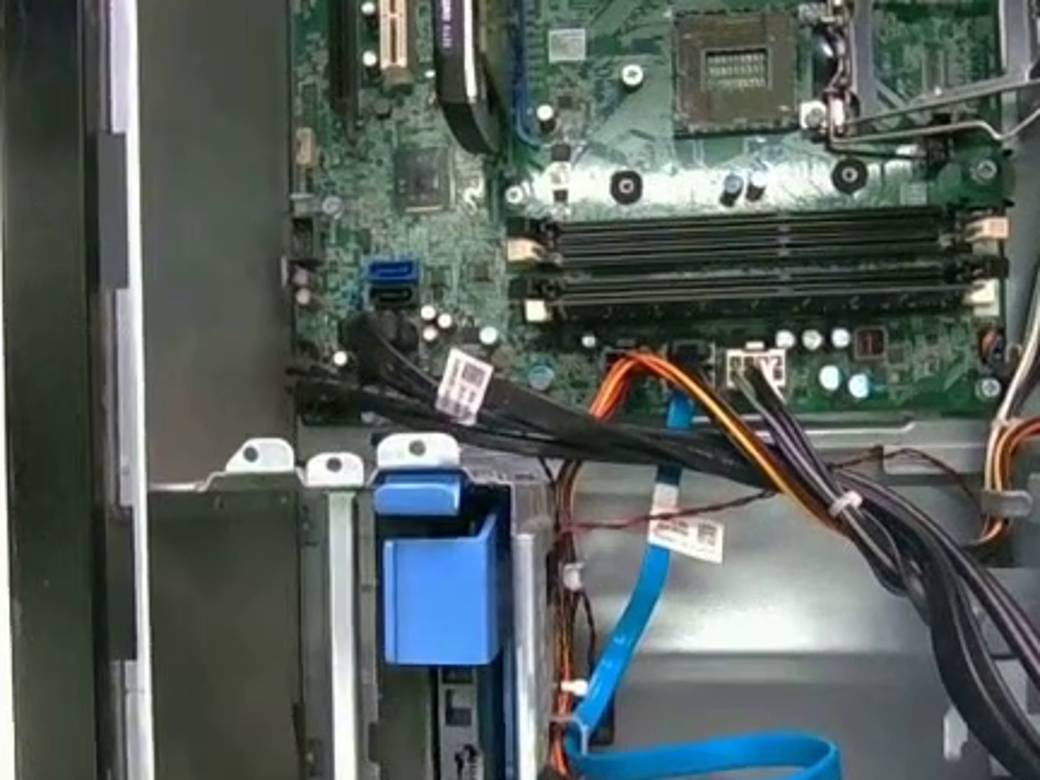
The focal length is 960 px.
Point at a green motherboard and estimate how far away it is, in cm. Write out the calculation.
Pixel: (663, 201)
Endpoints: (294, 155), (1005, 155)
Size in the image = 1005 − 294 = 711 px
Physical size ≈ 24.4 cm
Depth = focal length × physical size ÷ size in the image = 960 × 24.4 ÷ 711 = 32.9 cm
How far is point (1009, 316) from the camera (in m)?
0.320
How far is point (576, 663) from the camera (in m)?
0.292
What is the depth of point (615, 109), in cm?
33.2
